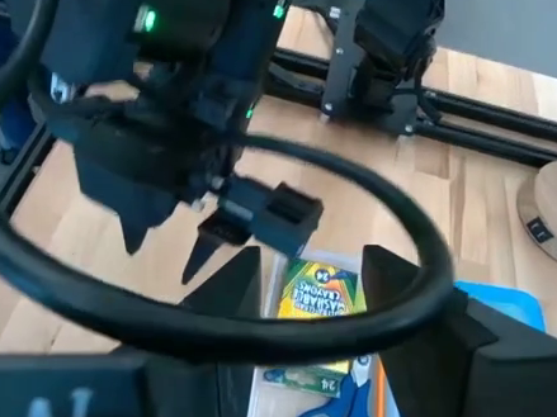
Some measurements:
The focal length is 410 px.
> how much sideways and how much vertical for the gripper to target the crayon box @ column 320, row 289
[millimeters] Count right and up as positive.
[33, -166]
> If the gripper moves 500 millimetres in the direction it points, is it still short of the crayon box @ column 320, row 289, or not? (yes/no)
No.
